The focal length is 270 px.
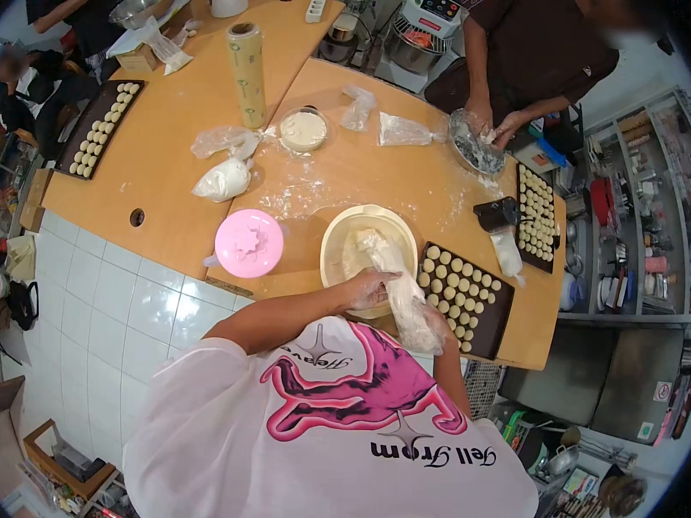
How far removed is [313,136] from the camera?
0.594m

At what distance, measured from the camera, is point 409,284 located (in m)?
0.516

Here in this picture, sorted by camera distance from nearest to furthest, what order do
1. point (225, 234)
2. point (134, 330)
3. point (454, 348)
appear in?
point (225, 234) → point (454, 348) → point (134, 330)

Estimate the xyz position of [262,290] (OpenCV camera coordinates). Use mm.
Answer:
(-184, 71, 570)

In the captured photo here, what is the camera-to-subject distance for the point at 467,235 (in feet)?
2.274

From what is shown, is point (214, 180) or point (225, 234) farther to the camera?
point (214, 180)

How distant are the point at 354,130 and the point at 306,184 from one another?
207 millimetres

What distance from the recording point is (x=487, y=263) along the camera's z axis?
2.264ft

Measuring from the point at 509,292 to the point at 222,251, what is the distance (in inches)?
30.46

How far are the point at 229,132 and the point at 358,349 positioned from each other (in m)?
0.570

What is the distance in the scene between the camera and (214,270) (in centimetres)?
54.7

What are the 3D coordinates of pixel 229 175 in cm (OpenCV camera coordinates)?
(-25.2, -18.2, 51.9)

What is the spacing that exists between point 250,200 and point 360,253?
0.937 ft

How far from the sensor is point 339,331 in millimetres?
392

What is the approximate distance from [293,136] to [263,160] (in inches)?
3.67

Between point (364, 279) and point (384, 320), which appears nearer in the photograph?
point (364, 279)

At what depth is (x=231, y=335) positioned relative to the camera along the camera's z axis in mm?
334

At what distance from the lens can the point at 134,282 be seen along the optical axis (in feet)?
3.521

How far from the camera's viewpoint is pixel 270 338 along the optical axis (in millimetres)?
363

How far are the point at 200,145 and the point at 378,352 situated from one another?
1.956 ft

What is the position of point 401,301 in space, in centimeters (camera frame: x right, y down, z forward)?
(11.0, 8.2, 50.6)

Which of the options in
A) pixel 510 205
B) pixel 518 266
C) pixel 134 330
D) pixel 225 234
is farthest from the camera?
pixel 134 330
